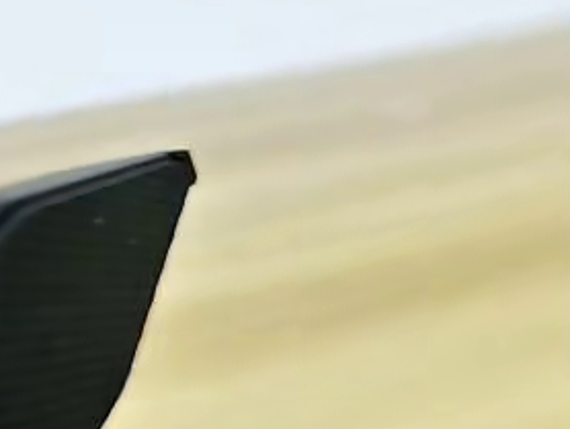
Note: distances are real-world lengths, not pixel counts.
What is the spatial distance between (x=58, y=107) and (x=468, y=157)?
43.9 cm

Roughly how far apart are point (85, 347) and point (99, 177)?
0.066 feet

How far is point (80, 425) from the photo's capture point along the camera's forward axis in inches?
3.27

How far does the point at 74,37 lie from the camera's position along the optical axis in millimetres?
656

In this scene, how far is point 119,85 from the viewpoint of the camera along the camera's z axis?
67.3 cm

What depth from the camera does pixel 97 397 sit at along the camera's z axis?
0.086 m

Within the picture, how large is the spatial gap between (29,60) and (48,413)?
0.653 meters

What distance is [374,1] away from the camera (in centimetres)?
62.9

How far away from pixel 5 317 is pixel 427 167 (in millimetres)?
393

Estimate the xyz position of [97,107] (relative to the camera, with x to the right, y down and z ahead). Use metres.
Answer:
(-0.190, -0.115, 0.714)

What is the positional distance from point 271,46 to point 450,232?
0.362 meters

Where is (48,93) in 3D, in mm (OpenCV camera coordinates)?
(-226, -123, 682)

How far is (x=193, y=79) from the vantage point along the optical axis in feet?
2.193

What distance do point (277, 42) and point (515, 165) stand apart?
1.078 ft

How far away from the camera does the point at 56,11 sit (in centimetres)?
64.5

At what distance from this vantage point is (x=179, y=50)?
0.655 meters

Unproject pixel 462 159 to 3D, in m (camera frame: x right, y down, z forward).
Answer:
(0.126, -0.039, 0.434)

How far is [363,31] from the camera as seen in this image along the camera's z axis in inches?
25.30
